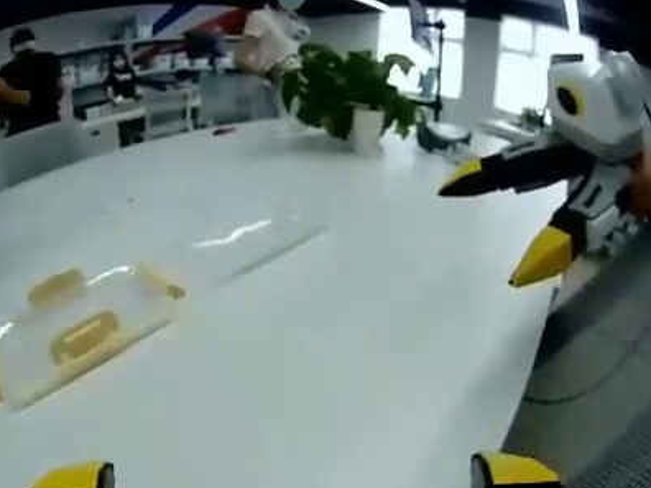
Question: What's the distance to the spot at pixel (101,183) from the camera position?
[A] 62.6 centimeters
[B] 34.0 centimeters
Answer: A

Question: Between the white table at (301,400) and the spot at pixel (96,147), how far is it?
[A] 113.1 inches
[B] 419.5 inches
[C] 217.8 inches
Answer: A

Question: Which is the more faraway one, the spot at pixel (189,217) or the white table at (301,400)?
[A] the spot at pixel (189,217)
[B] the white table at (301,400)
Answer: A

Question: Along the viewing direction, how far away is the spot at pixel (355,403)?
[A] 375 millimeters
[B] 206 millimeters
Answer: B

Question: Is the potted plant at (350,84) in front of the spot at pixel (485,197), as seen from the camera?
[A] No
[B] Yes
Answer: A

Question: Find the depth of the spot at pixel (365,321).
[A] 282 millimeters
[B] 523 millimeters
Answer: A

